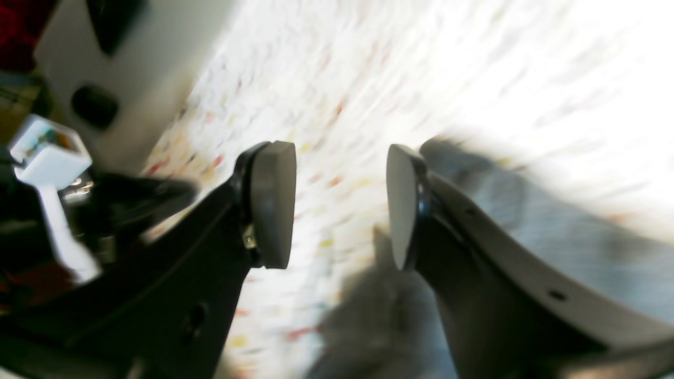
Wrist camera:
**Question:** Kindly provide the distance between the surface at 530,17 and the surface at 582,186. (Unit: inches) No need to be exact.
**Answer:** Approximately 6 inches.

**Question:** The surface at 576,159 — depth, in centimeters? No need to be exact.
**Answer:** Its depth is about 22 centimeters.

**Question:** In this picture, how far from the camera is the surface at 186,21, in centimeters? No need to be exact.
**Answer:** Roughly 44 centimeters from the viewpoint.

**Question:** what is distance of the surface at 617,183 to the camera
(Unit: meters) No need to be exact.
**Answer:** Estimated at 0.21 meters.

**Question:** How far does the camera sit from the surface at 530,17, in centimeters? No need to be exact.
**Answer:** It's roughly 25 centimeters from the lens.

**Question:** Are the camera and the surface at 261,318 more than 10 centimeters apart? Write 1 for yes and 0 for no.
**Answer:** 1

